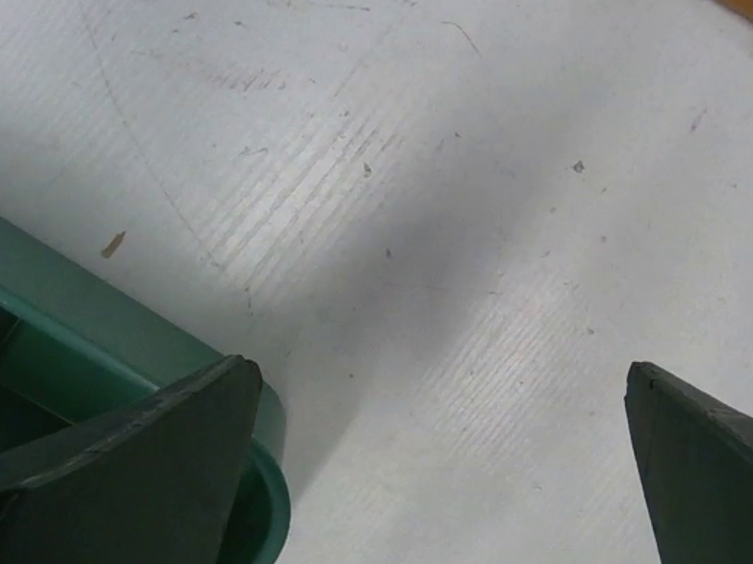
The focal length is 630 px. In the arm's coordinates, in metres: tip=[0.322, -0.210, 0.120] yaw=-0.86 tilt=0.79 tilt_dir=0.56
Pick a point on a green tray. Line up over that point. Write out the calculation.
Green tray: at (3, 348)
Where the gripper would land: (410, 313)
Error right in the picture ≈ -0.153 m
Error up in the picture ≈ -0.011 m
Picture right, in the arm's axes = (cos(yaw), sin(yaw)) = (cos(-0.86), sin(-0.86)) = (0.652, -0.758)
Picture up, in the arm's axes = (-sin(yaw), cos(yaw)) = (0.758, 0.652)
Move = error right × picture right + error up × picture up = -0.153 × (0.652, -0.758) + (-0.011) × (0.758, 0.652) = (-0.108, 0.109) m
Target = tip + move = (0.322, -0.210) + (-0.108, 0.109) = (0.214, -0.101) m
Length of the move = √((-0.108)² + 0.109²) = 0.153 m
Lined up before moving (within 0.02 m)? 0.153 ≥ 0.02, so no
